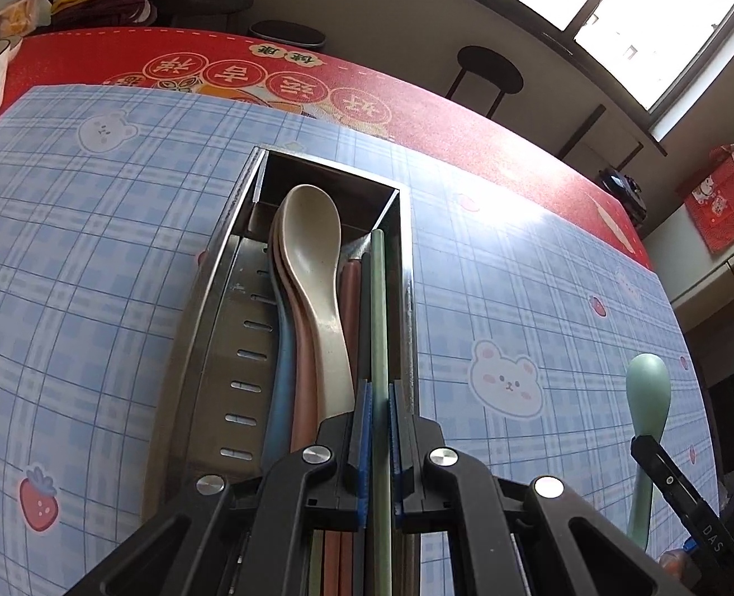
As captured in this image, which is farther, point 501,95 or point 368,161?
point 501,95

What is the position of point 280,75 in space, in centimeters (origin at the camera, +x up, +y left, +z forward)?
(24.9, 9.9, 31.8)

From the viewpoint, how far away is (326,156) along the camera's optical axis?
25.9 cm

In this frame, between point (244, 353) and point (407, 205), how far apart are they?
0.122m

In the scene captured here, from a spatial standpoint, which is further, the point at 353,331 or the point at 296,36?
the point at 296,36

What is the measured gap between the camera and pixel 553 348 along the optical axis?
0.243 m

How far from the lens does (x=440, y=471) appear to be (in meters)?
0.074

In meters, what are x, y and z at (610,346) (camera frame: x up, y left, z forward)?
(-0.048, -0.244, 0.281)

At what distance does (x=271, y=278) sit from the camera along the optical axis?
0.600 feet

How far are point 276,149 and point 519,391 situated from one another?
0.215 meters

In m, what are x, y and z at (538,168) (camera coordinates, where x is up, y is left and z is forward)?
(0.195, -0.256, 0.444)

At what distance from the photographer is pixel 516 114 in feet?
3.670

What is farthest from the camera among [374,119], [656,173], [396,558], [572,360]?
[656,173]

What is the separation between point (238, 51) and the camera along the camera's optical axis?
0.325m

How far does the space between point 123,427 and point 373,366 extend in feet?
0.377

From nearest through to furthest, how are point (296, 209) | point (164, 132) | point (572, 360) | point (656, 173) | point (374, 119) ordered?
point (296, 209)
point (164, 132)
point (572, 360)
point (374, 119)
point (656, 173)

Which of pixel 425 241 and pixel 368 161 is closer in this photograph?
pixel 425 241

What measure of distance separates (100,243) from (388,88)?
387 mm

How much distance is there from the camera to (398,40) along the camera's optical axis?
2.952ft

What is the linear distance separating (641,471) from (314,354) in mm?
220

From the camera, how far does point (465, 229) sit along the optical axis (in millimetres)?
276

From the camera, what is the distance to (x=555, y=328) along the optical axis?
257 mm

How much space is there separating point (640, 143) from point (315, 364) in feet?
5.951
